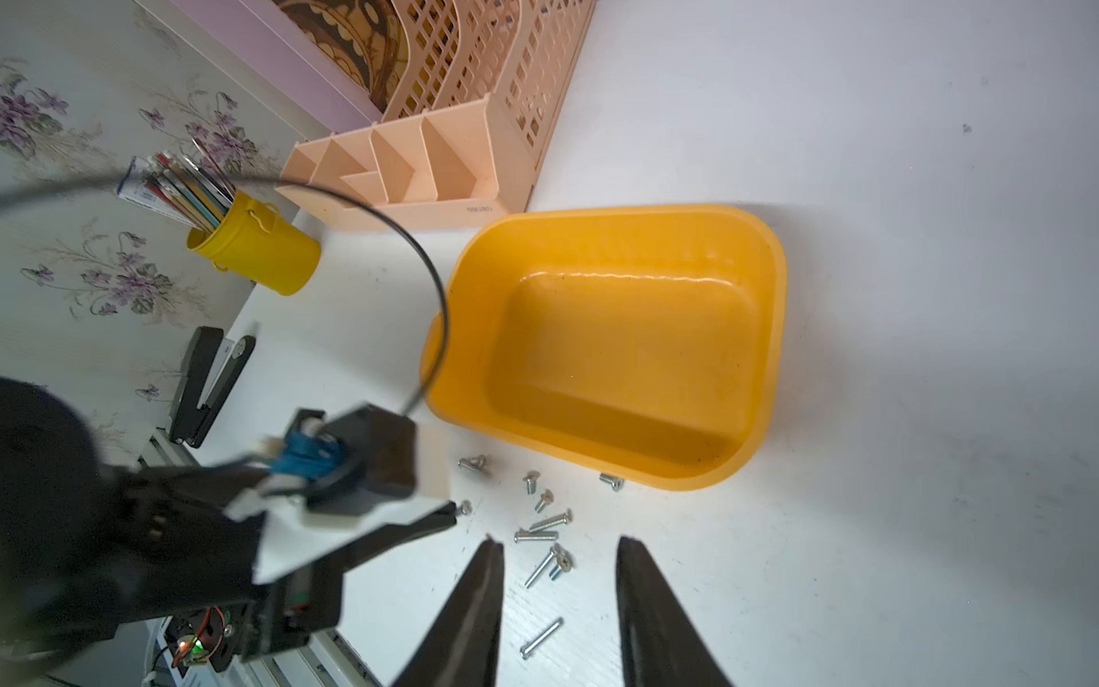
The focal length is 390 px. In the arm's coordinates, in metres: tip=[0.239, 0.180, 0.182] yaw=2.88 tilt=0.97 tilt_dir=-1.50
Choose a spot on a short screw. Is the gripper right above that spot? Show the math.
Short screw: at (562, 518)
Going straight down, the gripper lands at: (672, 544)
Offset right in the picture ≈ -0.074 m
Offset up in the picture ≈ 0.014 m
Picture right, in the arm's axes = (cos(yaw), sin(yaw)) = (cos(2.88), sin(2.88)) = (-0.966, 0.259)
Picture up, in the arm's axes = (-sin(yaw), cos(yaw)) = (-0.259, -0.966)
Move = offset right · picture right + offset up · picture up = -0.074 · (-0.966, 0.259) + 0.014 · (-0.259, -0.966) = (0.068, -0.033) m
New position = tip + move = (0.239, 0.180) + (0.068, -0.033) = (0.307, 0.147) m
Distance to move = √(0.068² + (-0.033)²) = 0.076 m
Lined up (within 0.02 m)? 0.076 ≥ 0.02, so no
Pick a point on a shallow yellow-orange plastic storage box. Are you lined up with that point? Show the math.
Shallow yellow-orange plastic storage box: at (612, 363)
Going straight down, the gripper lands at: (672, 544)
Offset right in the picture ≈ -0.030 m
Offset up in the picture ≈ 0.117 m
Picture right, in the arm's axes = (cos(yaw), sin(yaw)) = (cos(2.88), sin(2.88)) = (-0.966, 0.259)
Picture up, in the arm's axes = (-sin(yaw), cos(yaw)) = (-0.259, -0.966)
Move = offset right · picture right + offset up · picture up = -0.030 · (-0.966, 0.259) + 0.117 · (-0.259, -0.966) = (-0.001, -0.121) m
New position = tip + move = (0.239, 0.180) + (-0.001, -0.121) = (0.238, 0.059) m
Distance to move = √((-0.001)² + (-0.121)²) = 0.121 m
Lined up (within 0.02 m)? 0.121 ≥ 0.02, so no
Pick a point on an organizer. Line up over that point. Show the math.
Organizer: at (444, 165)
Going straight down, the gripper lands at: (672, 544)
Offset right in the picture ≈ -0.184 m
Offset up in the picture ≈ 0.331 m
Picture right, in the arm's axes = (cos(yaw), sin(yaw)) = (cos(2.88), sin(2.88)) = (-0.966, 0.259)
Picture up, in the arm's axes = (-sin(yaw), cos(yaw)) = (-0.259, -0.966)
Move = offset right · picture right + offset up · picture up = -0.184 · (-0.966, 0.259) + 0.331 · (-0.259, -0.966) = (0.092, -0.367) m
New position = tip + move = (0.239, 0.180) + (0.092, -0.367) = (0.331, -0.187) m
Distance to move = √(0.092² + (-0.367)²) = 0.378 m
Lined up already (within 0.02 m)? 0.378 ≥ 0.02, so no
